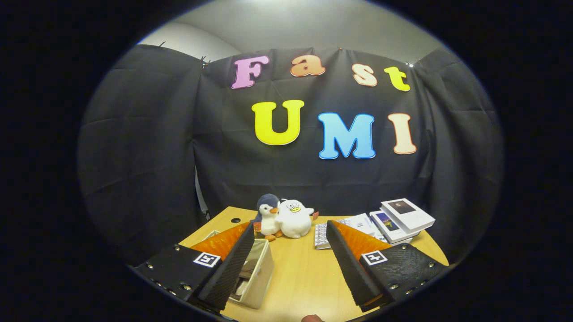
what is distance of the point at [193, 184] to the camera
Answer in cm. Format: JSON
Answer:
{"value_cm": 88.5}
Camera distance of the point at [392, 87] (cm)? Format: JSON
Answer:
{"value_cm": 66.5}
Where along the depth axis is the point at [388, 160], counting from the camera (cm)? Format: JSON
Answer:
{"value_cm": 75.0}
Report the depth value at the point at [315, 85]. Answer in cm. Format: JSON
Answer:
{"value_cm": 76.1}
